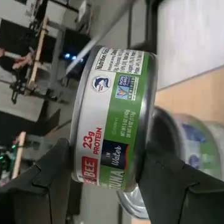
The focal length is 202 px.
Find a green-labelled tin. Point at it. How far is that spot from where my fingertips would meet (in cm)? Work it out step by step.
Where the fingertips would meet: pixel (101, 149), depth ≈ 11.0 cm
Green-labelled tin: pixel (115, 118), depth ≈ 8.7 cm
Ahead = object depth - fingertip depth = 8.7 - 11.0 = -2.3 cm
Right of the fingertips ≈ 0.4 cm
Down from the fingertips ≈ -1.7 cm
Straight-line distance = sqrt(ahead^2 + right^2 + down^2) = sqrt((-2.3)^2 + 0.4^2 + (-1.7)^2) = 2.9 cm
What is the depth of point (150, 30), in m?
0.43
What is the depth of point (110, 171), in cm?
9.3
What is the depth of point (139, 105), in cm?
8.6
